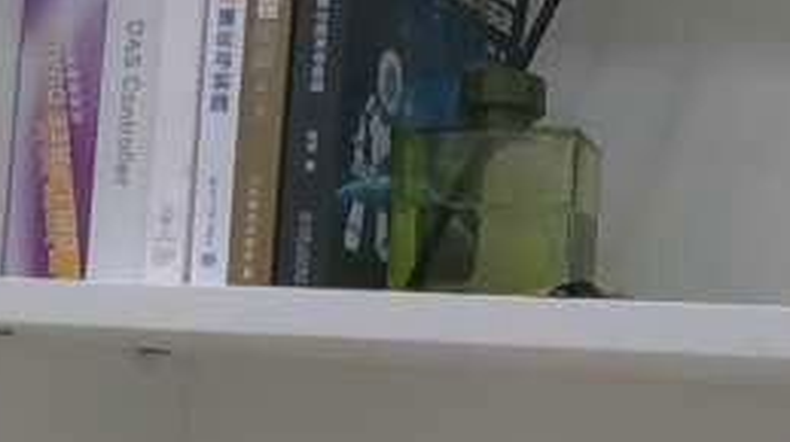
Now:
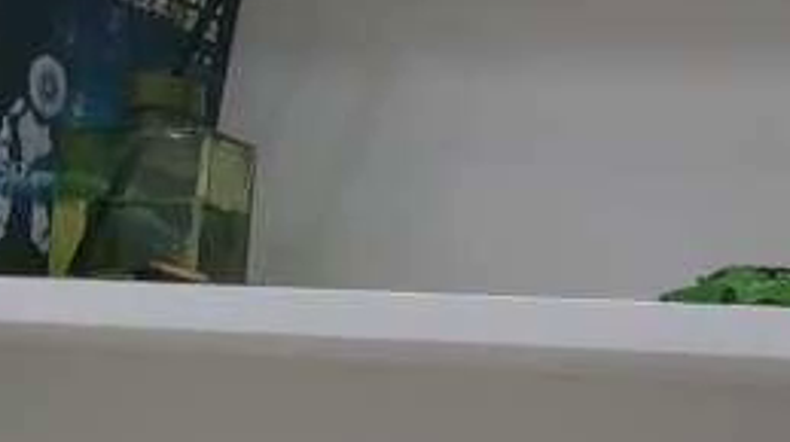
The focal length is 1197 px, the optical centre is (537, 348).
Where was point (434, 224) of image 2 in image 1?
[753, 231]
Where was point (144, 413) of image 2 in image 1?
[430, 433]
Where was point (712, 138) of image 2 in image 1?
out of view
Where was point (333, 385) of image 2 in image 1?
[644, 403]
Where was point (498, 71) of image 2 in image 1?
out of view
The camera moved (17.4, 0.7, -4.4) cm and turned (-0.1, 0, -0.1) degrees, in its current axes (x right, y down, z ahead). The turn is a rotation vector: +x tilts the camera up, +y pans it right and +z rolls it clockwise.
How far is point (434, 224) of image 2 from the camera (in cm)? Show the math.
In image 1: (753, 231)
Lens distortion: small
Without the rotation = (753, 231) rotated by (0.1, 0, 0.1) degrees = (753, 229)
Parallax in x = 753 - 434 = 319 px
Pixels from centre = 753 - 537 = 216 px
Depth = (focal length × move right - pixels from centre × move ahead) / parallax = (1197 × 17.4 - 216 × (-4.4)) / 319 = (20827.8 - (-950.4)) / 319 = 21778.2 / 319 = 68.3 cm
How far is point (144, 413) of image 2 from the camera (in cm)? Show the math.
In image 1: (430, 433)
Lens distortion: small
Without the rotation = (430, 433) rotated by (0.1, 0, 0.1) degrees = (430, 431)
Parallax in x = 430 - 144 = 286 px
Pixels from centre = 430 - 537 = -107 px
Depth = (focal length × move right - pixels from centre × move ahead) / parallax = (1197 × 17.4 - (-107) × (-4.4)) / 286 = (20827.8 - 470.8) / 286 = 20357 / 286 = 71.2 cm
